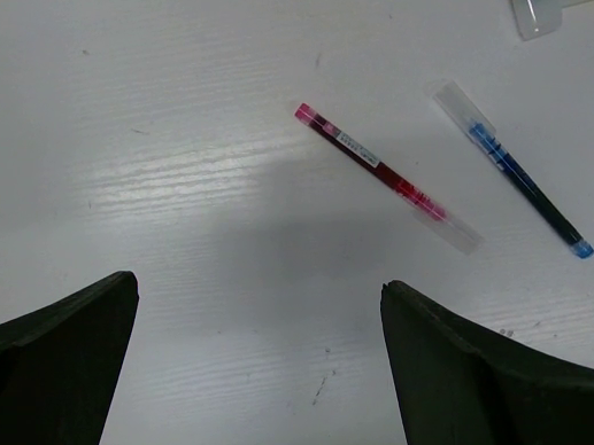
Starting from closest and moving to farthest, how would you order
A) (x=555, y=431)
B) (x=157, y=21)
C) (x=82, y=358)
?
(x=555, y=431) → (x=82, y=358) → (x=157, y=21)

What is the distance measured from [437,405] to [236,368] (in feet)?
0.703

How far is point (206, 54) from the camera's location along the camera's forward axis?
0.273 m

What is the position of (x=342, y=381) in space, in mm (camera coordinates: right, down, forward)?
(30, 105, 297)

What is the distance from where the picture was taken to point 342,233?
0.942ft

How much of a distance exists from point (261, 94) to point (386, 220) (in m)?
0.110

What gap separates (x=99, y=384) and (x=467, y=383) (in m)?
0.093

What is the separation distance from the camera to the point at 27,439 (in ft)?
0.274

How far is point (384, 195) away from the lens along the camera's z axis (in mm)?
286

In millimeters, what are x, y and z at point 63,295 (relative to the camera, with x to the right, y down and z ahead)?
(-151, 47, 281)

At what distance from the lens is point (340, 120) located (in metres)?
0.281

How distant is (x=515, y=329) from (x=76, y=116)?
31.1cm

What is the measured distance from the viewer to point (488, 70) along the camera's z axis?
0.283 metres

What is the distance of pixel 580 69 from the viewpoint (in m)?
0.285

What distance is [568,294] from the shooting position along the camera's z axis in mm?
299

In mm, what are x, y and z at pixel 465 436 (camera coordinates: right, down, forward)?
(31, 40, 83)

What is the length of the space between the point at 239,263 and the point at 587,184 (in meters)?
0.226

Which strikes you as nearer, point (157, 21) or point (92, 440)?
point (92, 440)

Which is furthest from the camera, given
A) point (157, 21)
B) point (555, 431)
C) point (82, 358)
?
point (157, 21)

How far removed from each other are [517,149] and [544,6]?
85 mm

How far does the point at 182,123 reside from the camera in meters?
0.276

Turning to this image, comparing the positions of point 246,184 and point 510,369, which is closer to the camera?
point 510,369
